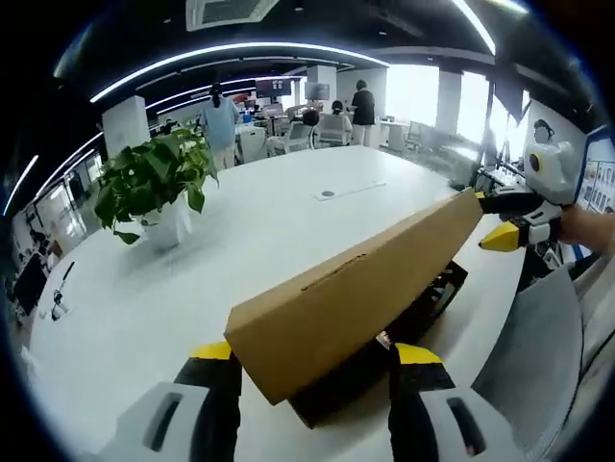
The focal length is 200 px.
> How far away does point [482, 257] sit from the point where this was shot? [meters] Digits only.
0.39
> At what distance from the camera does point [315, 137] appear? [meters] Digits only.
3.07
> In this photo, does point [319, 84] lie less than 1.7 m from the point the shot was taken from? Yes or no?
no
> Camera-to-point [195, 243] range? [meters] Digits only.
0.46
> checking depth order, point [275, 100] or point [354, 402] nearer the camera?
point [354, 402]
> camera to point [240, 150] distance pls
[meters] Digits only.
2.60
